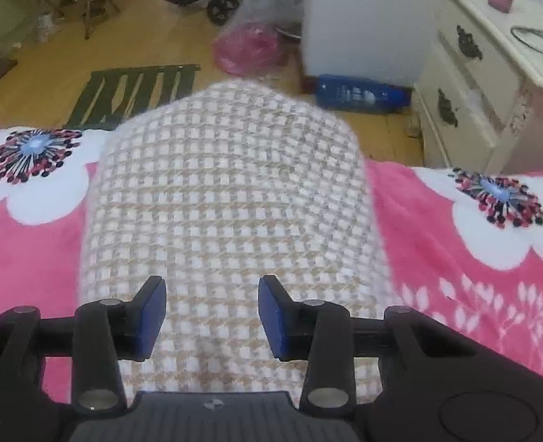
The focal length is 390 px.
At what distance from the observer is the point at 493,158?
0.720m

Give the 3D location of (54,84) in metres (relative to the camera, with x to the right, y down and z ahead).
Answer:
(-0.865, -0.542, 1.338)

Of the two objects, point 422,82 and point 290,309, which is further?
point 422,82

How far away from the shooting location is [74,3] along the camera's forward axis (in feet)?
6.100

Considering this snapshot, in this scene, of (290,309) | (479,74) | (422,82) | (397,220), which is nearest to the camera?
(290,309)

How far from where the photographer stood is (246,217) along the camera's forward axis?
28.8cm

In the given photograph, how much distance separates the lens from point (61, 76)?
1.381m

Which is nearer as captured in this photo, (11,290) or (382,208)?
(11,290)

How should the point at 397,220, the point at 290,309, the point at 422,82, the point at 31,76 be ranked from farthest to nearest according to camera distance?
the point at 31,76, the point at 422,82, the point at 397,220, the point at 290,309

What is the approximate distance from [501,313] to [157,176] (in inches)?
13.87

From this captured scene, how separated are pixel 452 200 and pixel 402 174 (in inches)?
2.67

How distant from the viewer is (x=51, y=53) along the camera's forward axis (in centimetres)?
150.9

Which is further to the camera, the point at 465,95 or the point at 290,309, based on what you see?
the point at 465,95

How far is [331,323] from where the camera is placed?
0.089 metres

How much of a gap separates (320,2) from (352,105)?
363 millimetres

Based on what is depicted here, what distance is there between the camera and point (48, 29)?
63.90 inches

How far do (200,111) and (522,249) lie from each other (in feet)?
1.253

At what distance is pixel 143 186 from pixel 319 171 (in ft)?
0.466

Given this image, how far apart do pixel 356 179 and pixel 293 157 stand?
5.8 cm

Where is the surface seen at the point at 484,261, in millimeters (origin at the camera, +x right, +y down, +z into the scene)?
(229, 46, 378)

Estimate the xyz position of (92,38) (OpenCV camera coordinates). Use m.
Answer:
(-0.838, -0.868, 1.590)

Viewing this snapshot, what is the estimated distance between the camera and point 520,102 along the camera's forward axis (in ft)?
2.004

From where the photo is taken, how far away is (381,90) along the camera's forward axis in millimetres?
1255
